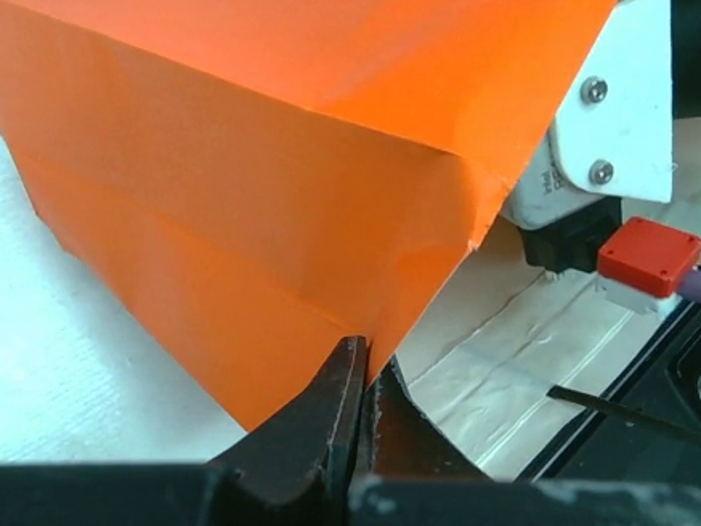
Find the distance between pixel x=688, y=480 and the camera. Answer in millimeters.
435 millimeters
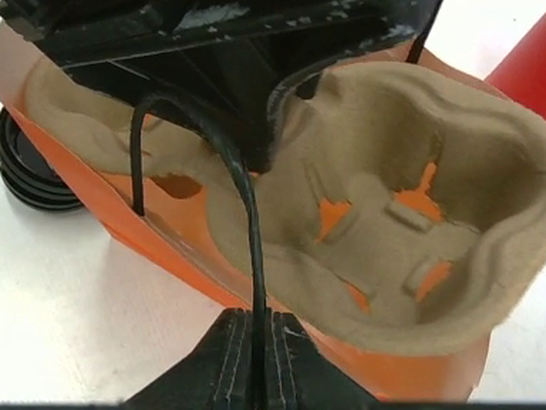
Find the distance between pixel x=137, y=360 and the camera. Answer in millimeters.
422 millimeters
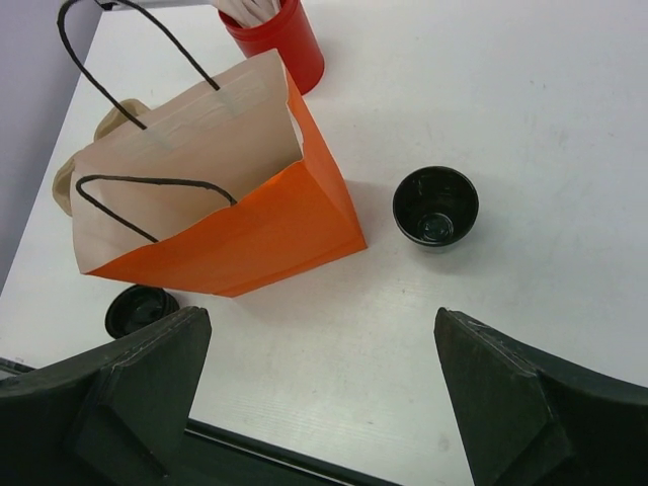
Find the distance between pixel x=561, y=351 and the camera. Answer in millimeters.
448 millimeters
